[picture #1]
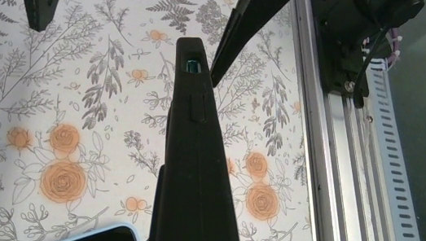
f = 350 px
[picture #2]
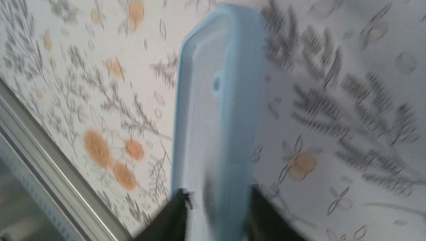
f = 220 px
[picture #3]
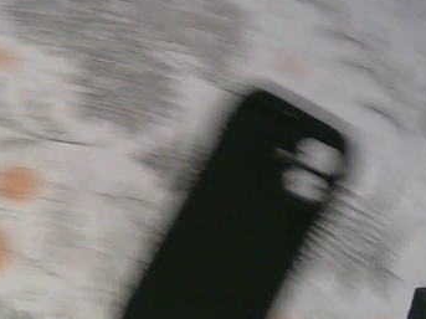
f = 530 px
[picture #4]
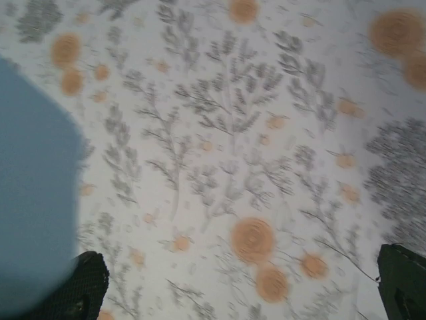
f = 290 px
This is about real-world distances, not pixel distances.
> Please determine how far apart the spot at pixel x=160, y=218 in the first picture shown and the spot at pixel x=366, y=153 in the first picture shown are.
Approximately 44.0cm
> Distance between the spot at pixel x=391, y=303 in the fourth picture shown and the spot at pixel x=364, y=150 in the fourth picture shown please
Approximately 17.0cm
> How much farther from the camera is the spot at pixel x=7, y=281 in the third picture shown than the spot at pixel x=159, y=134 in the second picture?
10.9cm
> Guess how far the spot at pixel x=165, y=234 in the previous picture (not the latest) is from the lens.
Approximately 28.7cm
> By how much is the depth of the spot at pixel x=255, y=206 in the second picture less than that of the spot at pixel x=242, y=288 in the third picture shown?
22.5cm
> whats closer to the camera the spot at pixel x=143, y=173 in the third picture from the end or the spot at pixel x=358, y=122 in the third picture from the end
The spot at pixel x=358, y=122 in the third picture from the end
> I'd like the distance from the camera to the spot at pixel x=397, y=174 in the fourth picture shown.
Approximately 22.0cm
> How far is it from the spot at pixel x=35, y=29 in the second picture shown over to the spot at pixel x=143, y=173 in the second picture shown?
Approximately 16.6cm
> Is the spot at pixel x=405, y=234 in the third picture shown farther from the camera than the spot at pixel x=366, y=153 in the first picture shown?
No
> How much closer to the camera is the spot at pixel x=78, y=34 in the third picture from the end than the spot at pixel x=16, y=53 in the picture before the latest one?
10.0cm
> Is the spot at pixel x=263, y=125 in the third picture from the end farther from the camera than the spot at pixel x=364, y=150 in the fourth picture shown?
No
